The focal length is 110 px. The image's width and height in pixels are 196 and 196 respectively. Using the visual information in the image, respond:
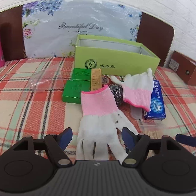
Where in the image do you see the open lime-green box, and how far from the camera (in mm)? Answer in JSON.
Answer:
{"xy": [116, 59], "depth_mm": 312}

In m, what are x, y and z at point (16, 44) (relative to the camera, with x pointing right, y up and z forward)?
(-0.351, 0.237, 0.350)

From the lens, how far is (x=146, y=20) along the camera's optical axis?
0.364 meters

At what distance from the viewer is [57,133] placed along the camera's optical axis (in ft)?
0.614

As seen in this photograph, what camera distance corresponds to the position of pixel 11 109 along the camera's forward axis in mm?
201

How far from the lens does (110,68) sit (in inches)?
13.20

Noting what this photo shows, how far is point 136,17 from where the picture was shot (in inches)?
13.93

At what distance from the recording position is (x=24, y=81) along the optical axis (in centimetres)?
27.7

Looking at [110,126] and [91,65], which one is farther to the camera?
[91,65]

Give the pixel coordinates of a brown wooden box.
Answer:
(192, 72)

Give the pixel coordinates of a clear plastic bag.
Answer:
(46,78)

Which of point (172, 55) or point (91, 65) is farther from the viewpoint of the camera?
point (172, 55)

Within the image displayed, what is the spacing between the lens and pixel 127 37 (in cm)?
41.5

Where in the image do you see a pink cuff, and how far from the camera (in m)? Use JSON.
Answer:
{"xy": [99, 102], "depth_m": 0.219}

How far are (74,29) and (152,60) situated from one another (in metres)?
0.306

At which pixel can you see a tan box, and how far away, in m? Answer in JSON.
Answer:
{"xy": [96, 79], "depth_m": 0.251}

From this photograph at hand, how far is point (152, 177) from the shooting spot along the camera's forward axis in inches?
1.62

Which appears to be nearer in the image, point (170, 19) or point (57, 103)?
point (57, 103)

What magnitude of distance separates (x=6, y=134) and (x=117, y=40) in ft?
1.571

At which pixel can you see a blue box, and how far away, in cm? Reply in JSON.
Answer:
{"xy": [157, 102], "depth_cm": 24.6}

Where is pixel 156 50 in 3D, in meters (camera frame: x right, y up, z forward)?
(0.290, 0.237, 0.465)

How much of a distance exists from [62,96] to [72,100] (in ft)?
0.075

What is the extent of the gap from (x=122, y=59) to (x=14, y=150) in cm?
32.5
